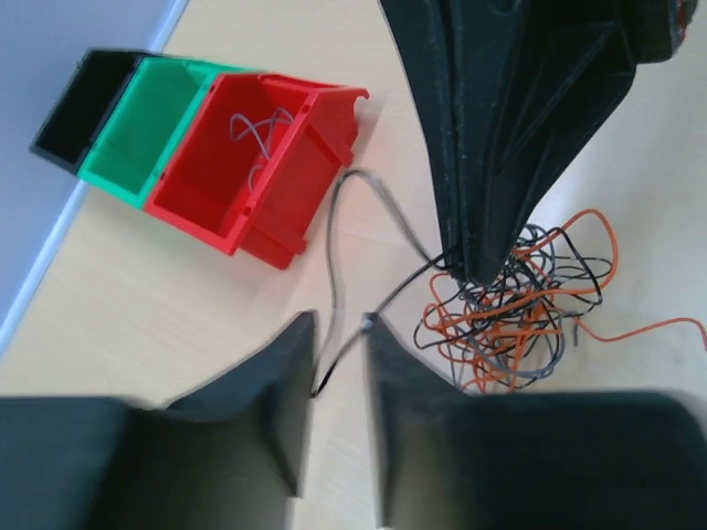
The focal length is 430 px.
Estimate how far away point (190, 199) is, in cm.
39.2
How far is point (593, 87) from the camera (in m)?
0.129
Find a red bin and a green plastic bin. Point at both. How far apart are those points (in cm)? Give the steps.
Red bin: pixel (236, 192), depth ≈ 43.0 cm
Green plastic bin: pixel (136, 144), depth ≈ 45.3 cm
Gap across the image ≈ 12.7 cm
Depth gap = 45.3 - 43.0 = 2.3 cm
Straight-line distance = sqrt(gap across the image^2 + depth gap^2) = sqrt(12.7^2 + 2.3^2) = 12.9 cm
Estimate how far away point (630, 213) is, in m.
0.279
